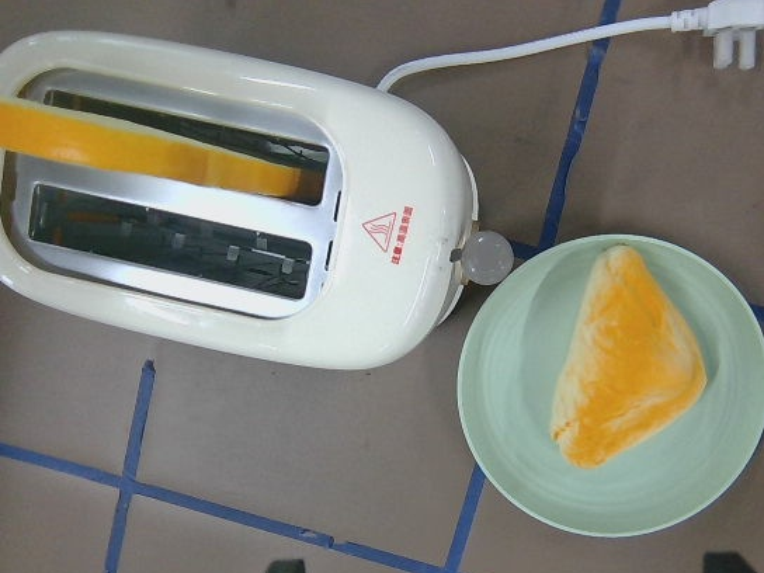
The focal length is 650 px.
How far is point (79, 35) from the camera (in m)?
0.276
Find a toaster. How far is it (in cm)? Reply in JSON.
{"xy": [334, 274], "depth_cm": 28.5}
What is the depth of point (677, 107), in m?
0.414
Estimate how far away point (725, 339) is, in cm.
42.2
